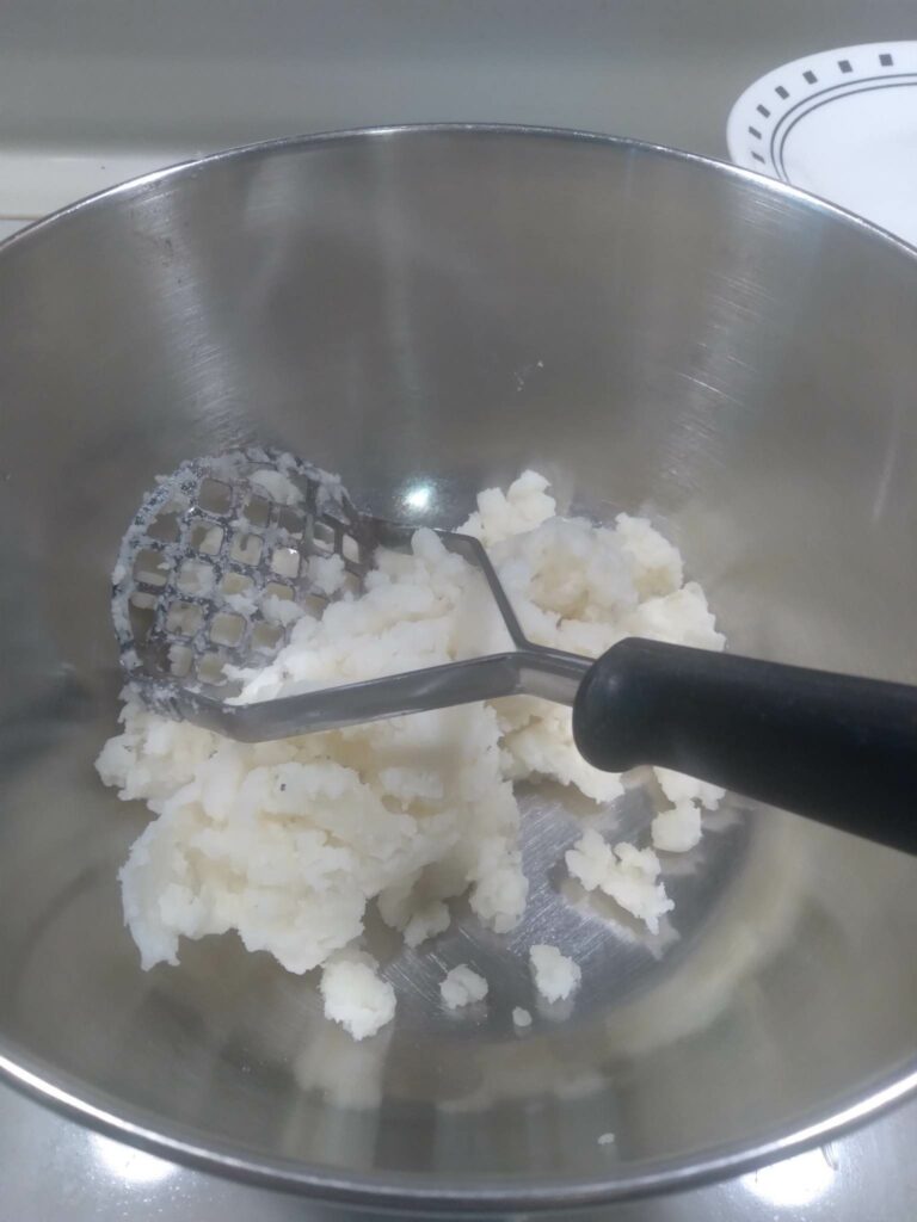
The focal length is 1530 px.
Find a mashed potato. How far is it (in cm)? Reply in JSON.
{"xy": [405, 770], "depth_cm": 31.5}
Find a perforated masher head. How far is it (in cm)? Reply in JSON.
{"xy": [251, 586], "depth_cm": 34.7}
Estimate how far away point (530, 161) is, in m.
0.342
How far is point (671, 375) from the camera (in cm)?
36.1
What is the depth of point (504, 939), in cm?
33.0
